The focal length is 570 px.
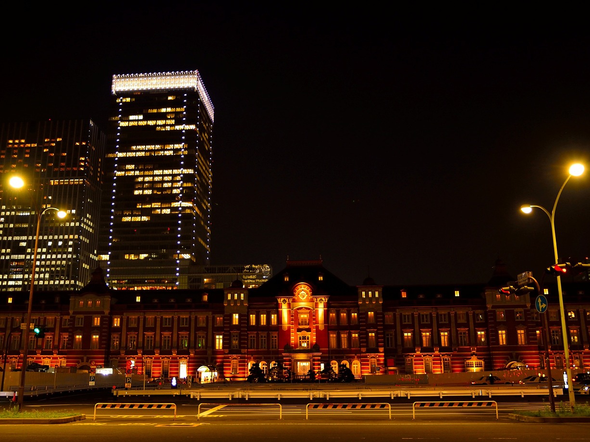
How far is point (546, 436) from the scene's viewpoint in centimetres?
2041

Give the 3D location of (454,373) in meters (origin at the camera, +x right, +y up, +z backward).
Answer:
(16.01, -15.32, -56.84)

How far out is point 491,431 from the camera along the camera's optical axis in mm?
22014

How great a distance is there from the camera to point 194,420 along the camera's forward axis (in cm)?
2727

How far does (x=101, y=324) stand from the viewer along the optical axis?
79819 mm

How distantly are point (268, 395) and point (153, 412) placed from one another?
14.2m

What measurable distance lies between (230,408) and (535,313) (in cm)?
5595

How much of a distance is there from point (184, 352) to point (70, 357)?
616 inches

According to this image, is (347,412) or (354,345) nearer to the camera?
(347,412)

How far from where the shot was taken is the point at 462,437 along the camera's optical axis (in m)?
20.1

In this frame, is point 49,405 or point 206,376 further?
point 206,376

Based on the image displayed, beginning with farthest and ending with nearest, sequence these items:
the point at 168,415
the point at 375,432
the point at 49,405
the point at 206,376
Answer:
the point at 206,376, the point at 49,405, the point at 168,415, the point at 375,432

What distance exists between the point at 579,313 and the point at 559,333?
4010 mm

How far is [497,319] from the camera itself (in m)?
76.0

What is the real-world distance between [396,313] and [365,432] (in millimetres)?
57971

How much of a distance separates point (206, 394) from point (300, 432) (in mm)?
23746

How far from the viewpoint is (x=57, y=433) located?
21.7m

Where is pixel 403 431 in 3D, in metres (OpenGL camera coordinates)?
(4.23, -8.24, -22.14)

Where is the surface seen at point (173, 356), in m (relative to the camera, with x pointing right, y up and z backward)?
(-17.02, -19.03, -79.42)

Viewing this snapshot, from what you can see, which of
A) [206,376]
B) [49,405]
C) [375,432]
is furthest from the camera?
[206,376]

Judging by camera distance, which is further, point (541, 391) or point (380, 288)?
point (380, 288)

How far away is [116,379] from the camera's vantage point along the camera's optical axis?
67780mm

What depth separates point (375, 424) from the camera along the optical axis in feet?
82.6
